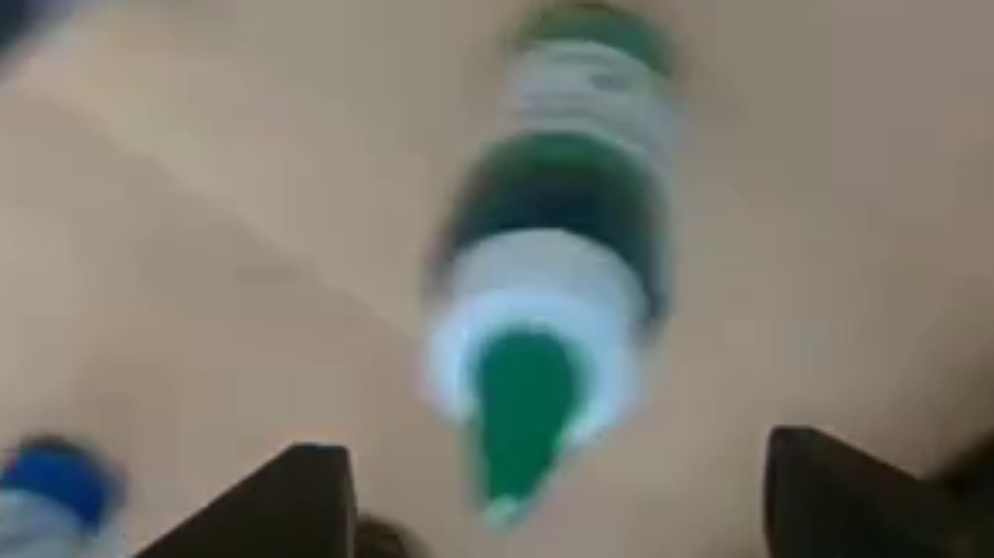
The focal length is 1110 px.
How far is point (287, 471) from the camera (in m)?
0.093
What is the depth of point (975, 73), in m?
0.204
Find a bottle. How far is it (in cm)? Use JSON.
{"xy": [546, 273], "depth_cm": 14.7}
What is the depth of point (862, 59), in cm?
20.7
